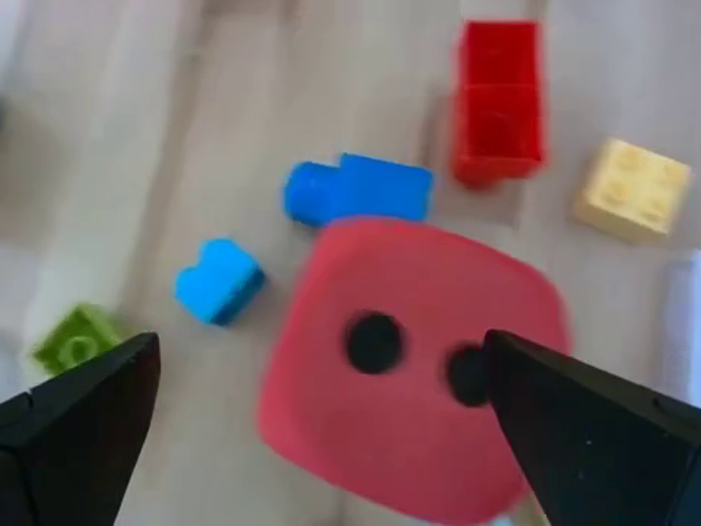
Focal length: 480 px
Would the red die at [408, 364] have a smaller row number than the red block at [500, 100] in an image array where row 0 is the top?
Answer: no
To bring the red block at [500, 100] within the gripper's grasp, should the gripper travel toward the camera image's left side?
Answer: no
